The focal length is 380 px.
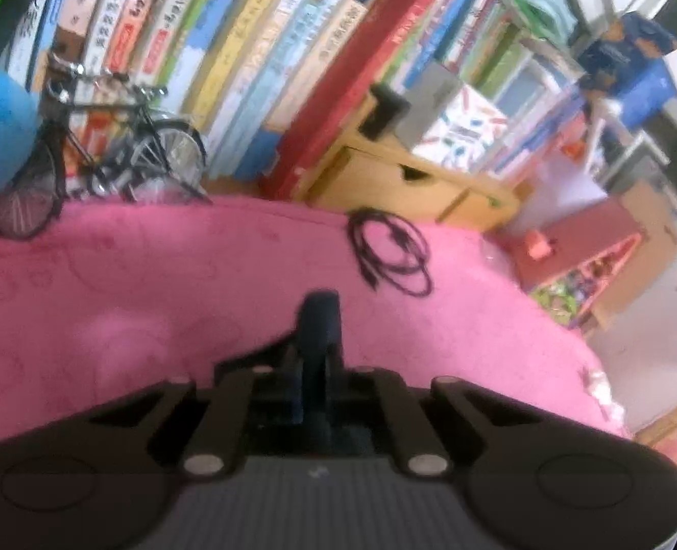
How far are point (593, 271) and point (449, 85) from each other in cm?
43.2

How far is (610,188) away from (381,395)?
2.650ft

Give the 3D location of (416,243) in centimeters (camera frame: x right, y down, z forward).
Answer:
(8.9, -3.5, 43.0)

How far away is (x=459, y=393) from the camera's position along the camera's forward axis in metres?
0.085

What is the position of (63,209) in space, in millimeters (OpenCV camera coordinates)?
(-166, -39, 185)

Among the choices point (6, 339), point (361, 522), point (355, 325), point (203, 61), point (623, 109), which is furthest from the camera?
point (623, 109)

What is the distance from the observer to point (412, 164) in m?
0.379

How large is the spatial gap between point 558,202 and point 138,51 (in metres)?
0.652

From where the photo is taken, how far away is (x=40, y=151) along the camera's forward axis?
0.154 meters

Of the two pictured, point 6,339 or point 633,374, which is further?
point 633,374

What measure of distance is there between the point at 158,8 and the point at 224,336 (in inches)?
7.96

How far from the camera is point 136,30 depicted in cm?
16.5

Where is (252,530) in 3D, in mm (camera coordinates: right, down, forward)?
(-12, 37, 45)

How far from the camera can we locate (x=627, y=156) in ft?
1.999

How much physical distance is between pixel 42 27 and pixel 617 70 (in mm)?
817

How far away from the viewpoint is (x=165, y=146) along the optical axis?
0.760 ft

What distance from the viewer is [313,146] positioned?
30.0cm

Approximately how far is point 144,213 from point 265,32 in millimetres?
150

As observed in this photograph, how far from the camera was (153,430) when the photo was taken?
0.216ft

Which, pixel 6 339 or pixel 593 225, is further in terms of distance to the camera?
pixel 593 225

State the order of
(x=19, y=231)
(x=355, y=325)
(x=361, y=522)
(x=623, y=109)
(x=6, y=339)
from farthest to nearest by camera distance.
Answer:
1. (x=623, y=109)
2. (x=355, y=325)
3. (x=19, y=231)
4. (x=6, y=339)
5. (x=361, y=522)

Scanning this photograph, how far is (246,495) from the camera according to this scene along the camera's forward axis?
0.173 ft

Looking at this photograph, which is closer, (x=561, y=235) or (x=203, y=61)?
(x=203, y=61)
